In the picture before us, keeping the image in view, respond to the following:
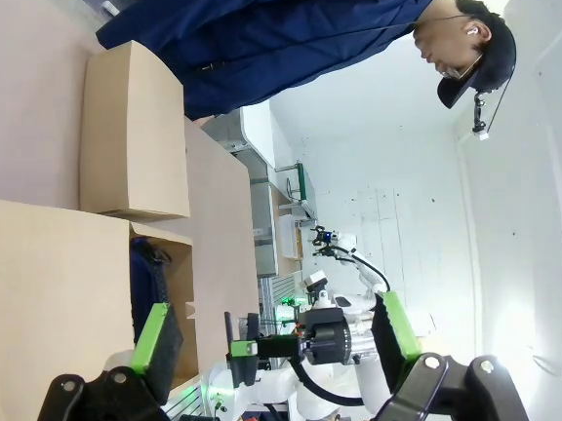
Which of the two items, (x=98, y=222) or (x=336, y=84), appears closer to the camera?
(x=98, y=222)

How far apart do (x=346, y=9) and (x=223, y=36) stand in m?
0.249

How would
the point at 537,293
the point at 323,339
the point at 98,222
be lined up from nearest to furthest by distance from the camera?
the point at 98,222, the point at 323,339, the point at 537,293

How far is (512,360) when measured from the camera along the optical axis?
8.175 feet

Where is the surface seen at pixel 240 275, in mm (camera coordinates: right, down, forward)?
(-122, 197, 1058)

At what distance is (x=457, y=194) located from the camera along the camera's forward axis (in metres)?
3.543

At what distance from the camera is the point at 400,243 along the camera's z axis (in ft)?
11.833

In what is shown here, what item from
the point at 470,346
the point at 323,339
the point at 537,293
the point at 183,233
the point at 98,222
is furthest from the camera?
the point at 470,346

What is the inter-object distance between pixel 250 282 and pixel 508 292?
271.5 centimetres

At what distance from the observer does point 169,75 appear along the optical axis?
52.8 centimetres

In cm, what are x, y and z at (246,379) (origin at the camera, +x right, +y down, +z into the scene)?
(-5.1, 25.6, 49.2)

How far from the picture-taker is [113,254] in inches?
14.62

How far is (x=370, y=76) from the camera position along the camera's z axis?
9.095ft

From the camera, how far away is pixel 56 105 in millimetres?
377

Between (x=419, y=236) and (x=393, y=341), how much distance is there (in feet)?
12.348

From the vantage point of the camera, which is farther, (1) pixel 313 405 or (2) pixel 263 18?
(1) pixel 313 405

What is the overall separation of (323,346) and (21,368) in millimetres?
406

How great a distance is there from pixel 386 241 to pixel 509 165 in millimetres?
1517

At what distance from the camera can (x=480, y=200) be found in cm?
324.6

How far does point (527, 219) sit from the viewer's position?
95.00 inches

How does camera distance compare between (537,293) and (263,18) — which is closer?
(263,18)

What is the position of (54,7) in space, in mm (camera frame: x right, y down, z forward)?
(-312, -282, 359)

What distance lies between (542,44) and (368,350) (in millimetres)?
2631
